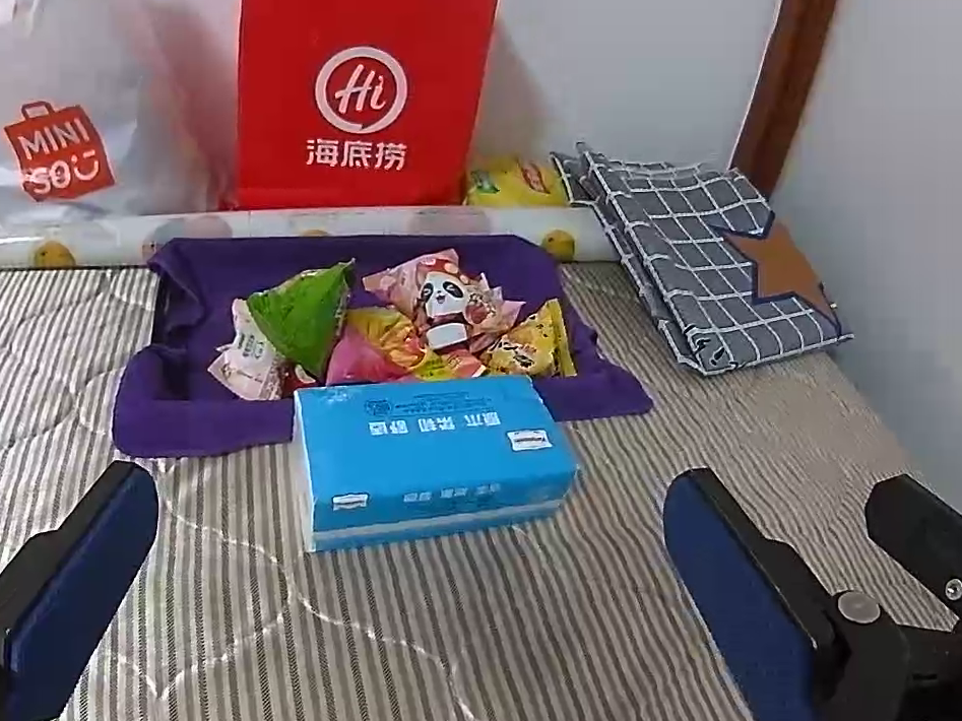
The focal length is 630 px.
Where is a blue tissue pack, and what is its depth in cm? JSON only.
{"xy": [429, 462], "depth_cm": 33.3}
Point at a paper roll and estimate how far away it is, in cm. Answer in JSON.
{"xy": [277, 228], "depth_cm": 55.2}
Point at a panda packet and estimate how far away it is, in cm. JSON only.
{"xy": [440, 300], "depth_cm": 44.5}
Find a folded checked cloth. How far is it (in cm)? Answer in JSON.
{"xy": [693, 253], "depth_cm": 62.5}
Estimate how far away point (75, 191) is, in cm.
50.4
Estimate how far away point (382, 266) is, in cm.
57.9
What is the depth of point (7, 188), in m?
0.486
